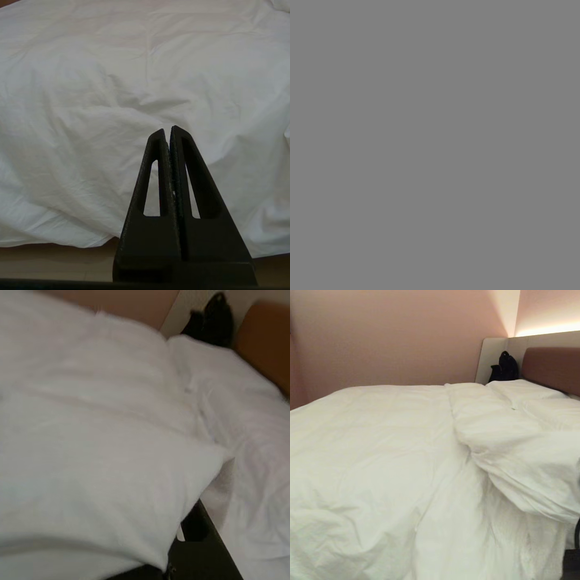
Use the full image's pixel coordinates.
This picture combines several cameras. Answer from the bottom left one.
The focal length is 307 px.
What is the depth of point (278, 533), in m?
0.537
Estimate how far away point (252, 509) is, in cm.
59.5
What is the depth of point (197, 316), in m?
1.909
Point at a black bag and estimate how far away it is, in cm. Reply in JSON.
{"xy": [211, 318], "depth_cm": 190.1}
